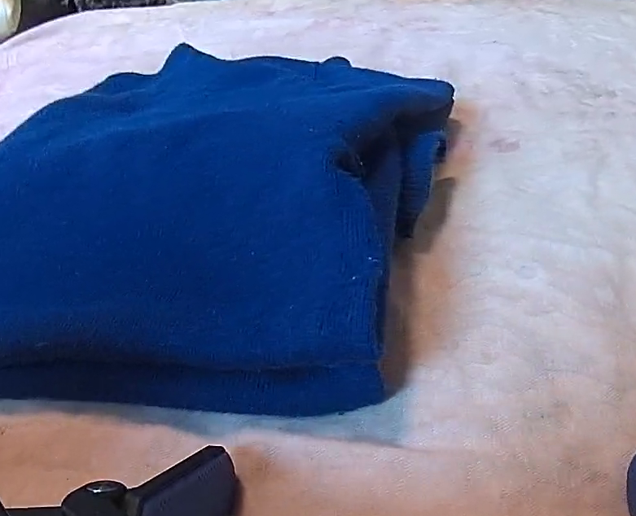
(1) i need the depth for the spot at 143,466
Solution: approx. 15.1 centimeters
(2) In three-dimensional space, how far apart are the spot at 0,321 and the spot at 243,249?
Solution: approx. 8.5 centimeters
(3) How far does the spot at 383,510 lie from the point of view of this shot?
Solution: approx. 13.1 centimeters
(4) From where the camera sits, does the spot at 554,100 lie nearer than the spot at 37,316? (yes/no)
Solution: no
(5) How much more distant from the viewpoint is the spot at 477,178 than the spot at 0,321?
Solution: approx. 8.0 centimeters
(6) i need the depth for the spot at 243,249
Solution: approx. 17.8 centimeters
(7) Measure the spot at 554,100 to the spot at 383,510, straight line.
Solution: approx. 28.7 centimeters
